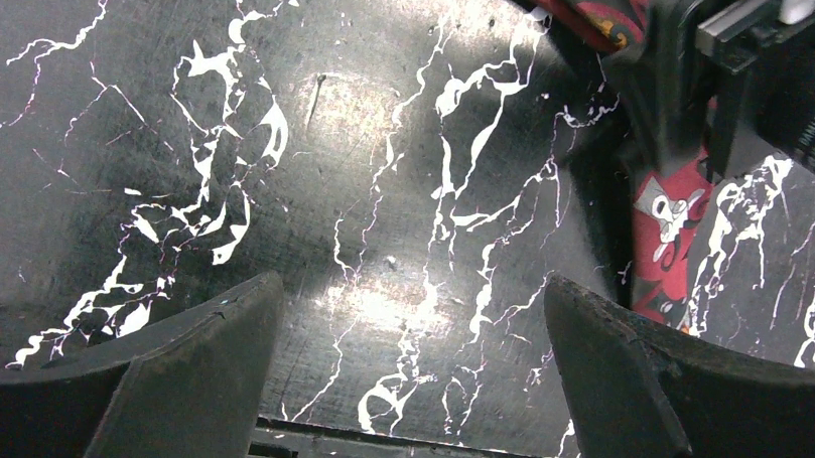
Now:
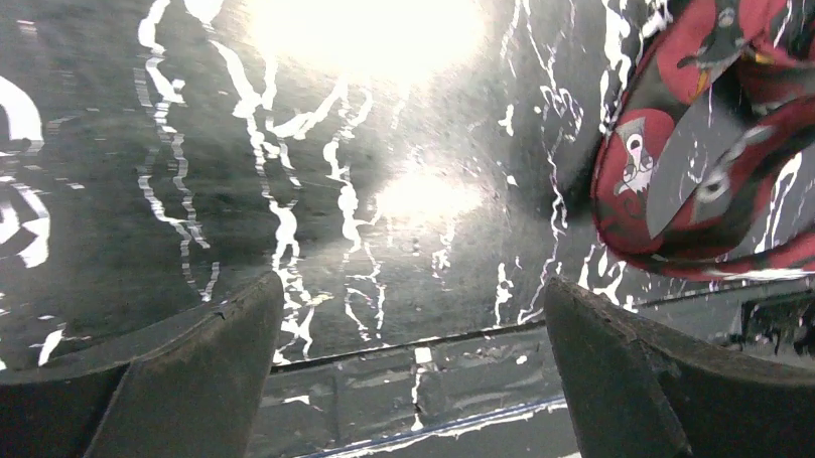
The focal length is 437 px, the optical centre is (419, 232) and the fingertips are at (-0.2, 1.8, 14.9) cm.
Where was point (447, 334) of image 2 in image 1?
[514, 451]
